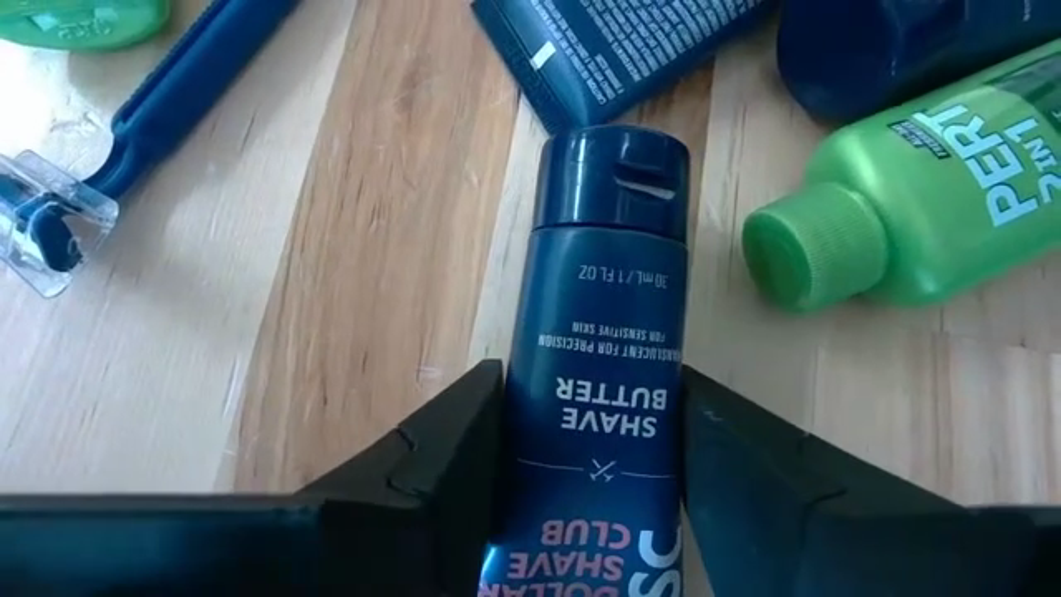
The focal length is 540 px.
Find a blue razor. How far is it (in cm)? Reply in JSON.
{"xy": [151, 116], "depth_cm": 10.8}
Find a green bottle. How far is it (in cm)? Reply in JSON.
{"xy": [912, 183], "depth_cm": 9.2}
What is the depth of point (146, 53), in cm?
11.1
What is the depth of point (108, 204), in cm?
10.5
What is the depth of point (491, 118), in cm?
11.2
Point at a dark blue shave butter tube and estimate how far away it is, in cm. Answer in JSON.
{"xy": [605, 332], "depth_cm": 8.4}
